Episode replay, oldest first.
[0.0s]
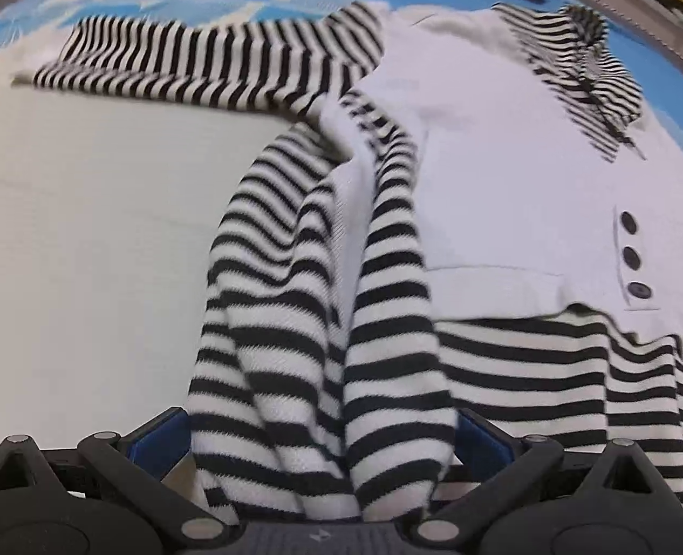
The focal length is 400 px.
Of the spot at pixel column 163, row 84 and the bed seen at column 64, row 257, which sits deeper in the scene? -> The spot at pixel column 163, row 84
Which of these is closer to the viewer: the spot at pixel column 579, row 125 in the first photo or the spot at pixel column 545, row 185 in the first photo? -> The spot at pixel column 545, row 185 in the first photo
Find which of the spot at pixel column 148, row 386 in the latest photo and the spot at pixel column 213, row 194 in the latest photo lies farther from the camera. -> The spot at pixel column 213, row 194 in the latest photo
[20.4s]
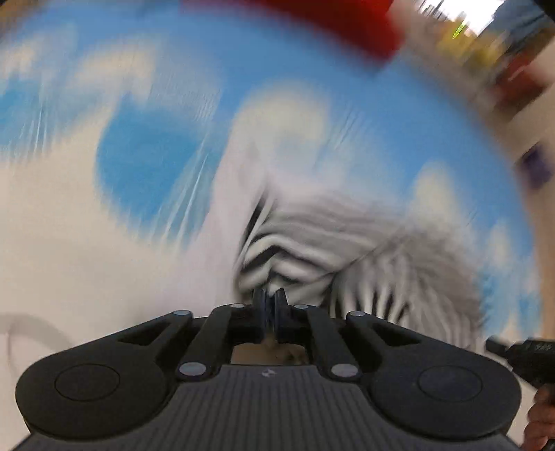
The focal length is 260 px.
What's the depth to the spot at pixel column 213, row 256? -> 20.5 centimeters
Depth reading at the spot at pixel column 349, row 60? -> 40.4 centimeters
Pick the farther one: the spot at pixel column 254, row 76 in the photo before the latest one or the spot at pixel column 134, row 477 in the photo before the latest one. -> The spot at pixel column 254, row 76 in the photo before the latest one
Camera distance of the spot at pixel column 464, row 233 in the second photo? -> 32.8 centimeters
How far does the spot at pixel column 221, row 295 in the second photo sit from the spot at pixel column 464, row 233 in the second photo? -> 36.9 centimeters
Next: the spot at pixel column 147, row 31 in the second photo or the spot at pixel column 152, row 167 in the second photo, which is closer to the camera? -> The spot at pixel column 152, row 167 in the second photo
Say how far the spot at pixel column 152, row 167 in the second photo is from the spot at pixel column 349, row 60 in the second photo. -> 41.7 centimeters
